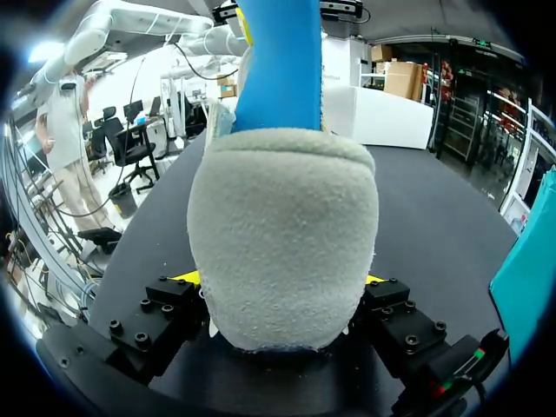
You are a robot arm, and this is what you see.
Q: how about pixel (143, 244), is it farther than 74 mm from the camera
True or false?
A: True.
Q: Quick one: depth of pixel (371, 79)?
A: Roughly 3526 mm from the viewpoint.
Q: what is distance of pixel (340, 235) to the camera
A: 51 mm or so.
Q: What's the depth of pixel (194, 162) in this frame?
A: 328 mm from the camera.
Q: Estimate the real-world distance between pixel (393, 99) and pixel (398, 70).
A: About 3347 mm.
